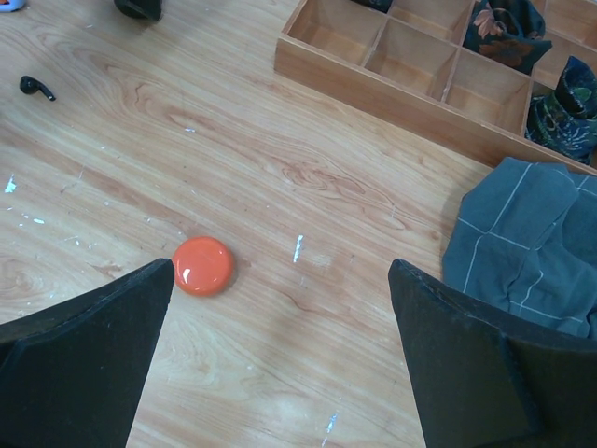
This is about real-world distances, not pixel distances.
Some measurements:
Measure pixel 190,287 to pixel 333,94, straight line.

24.8 cm

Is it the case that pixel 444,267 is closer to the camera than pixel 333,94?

yep

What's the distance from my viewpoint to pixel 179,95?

36.5 cm

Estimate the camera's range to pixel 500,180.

32.8 cm

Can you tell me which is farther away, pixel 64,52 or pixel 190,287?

pixel 64,52

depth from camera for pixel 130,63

37.0 cm

